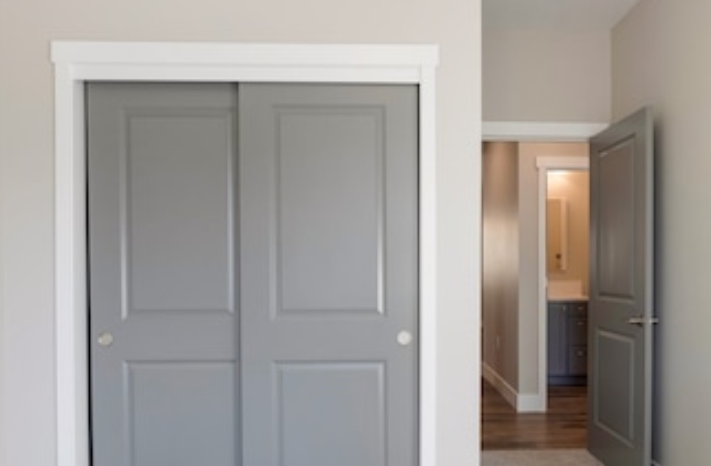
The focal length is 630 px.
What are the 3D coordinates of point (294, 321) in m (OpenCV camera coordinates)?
(-0.25, 0.38, 2.67)

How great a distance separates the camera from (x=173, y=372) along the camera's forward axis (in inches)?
108

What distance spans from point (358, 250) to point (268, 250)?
0.38 metres

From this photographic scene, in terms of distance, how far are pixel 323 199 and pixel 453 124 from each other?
624 millimetres

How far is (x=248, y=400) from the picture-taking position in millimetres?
2653

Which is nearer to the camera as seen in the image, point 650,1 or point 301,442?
point 301,442

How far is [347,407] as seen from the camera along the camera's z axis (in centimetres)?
263

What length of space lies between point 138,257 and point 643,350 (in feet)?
8.08

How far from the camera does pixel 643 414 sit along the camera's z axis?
3.03m

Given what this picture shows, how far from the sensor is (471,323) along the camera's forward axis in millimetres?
2548

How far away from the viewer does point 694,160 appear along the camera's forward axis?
283 centimetres

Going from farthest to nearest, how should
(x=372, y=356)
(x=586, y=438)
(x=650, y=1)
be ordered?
(x=586, y=438) → (x=650, y=1) → (x=372, y=356)

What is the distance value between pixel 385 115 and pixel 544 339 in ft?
10.3

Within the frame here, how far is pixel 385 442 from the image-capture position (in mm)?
2607

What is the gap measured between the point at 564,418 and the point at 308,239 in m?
3.16

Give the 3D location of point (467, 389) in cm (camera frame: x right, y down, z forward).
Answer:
(47, 65, 252)

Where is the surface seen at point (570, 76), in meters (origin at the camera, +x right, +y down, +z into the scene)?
(1.36, -0.97, 3.92)

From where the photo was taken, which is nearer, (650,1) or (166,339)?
(166,339)

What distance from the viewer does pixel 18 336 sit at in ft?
8.75

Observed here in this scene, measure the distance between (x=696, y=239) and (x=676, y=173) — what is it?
384 millimetres

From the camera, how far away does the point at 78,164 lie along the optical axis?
2.75 metres

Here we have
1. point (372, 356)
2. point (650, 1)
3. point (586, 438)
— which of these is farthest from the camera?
point (586, 438)

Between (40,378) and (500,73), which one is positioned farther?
(500,73)
